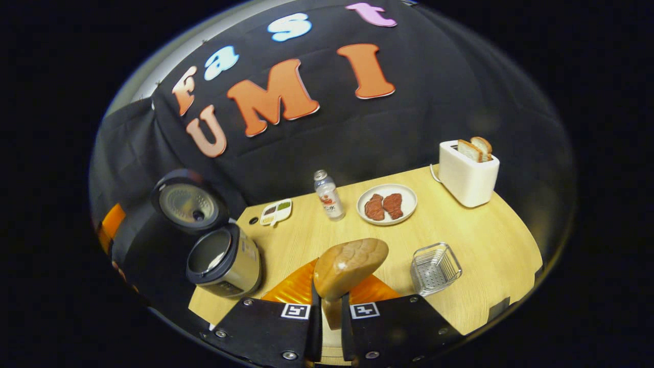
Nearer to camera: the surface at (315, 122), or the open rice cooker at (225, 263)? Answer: the open rice cooker at (225, 263)
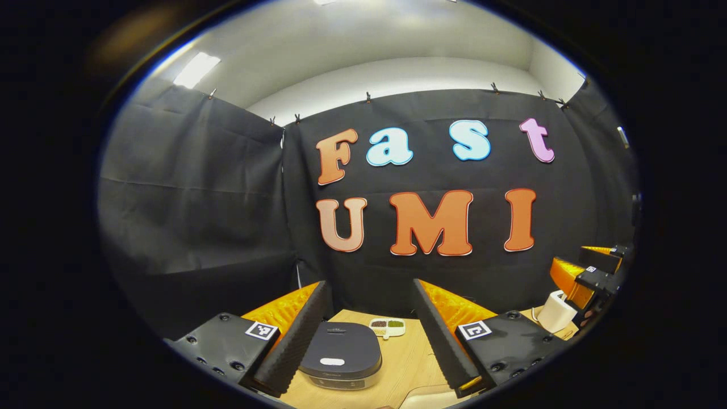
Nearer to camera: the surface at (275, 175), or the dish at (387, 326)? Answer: the dish at (387, 326)
